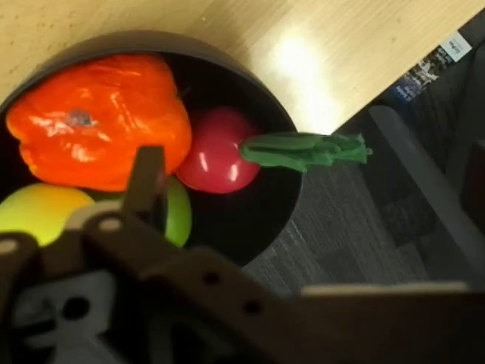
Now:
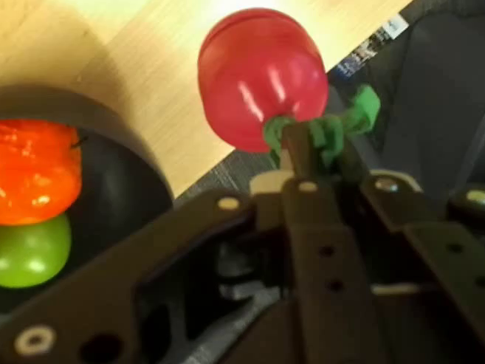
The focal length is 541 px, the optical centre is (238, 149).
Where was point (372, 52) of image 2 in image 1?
[433, 75]
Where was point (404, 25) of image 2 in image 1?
[467, 47]
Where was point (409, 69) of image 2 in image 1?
[472, 93]
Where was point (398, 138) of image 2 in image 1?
[461, 166]
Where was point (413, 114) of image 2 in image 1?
[477, 139]
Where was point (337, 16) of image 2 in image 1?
out of view
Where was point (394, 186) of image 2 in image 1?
on the gripper
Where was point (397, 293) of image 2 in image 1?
on the gripper
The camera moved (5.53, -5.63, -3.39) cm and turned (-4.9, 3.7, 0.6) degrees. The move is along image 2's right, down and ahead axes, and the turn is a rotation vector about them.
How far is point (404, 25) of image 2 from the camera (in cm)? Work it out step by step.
In image 1: (467, 47)
Lens distortion: small
Without the rotation = (467, 47) rotated by (4.9, -3.7, -0.6) degrees = (430, -1)
Disparity in x = 430 - 404 = 26 px
Pixels from centre = 430 - 238 = 192 px
Depth = (focal length * move right - pixels from centre * move ahead) / disparity = (541 * 5.53 - 192 * (-3.39)) / 26 = (2991.73 - (-650.88)) / 26 = 3642.61 / 26 = 140.1 cm
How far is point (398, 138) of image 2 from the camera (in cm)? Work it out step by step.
In image 1: (461, 166)
Lens distortion: small
Without the rotation = (461, 166) rotated by (4.9, -3.7, -0.6) degrees = (421, 118)
Disparity in x = 421 - 398 = 23 px
Pixels from centre = 421 - 238 = 183 px
Depth = (focal length * move right - pixels from centre * move ahead) / disparity = (541 * 5.53 - 183 * (-3.39)) / 23 = (2991.73 - (-620.37)) / 23 = 3612.1 / 23 = 157.0 cm
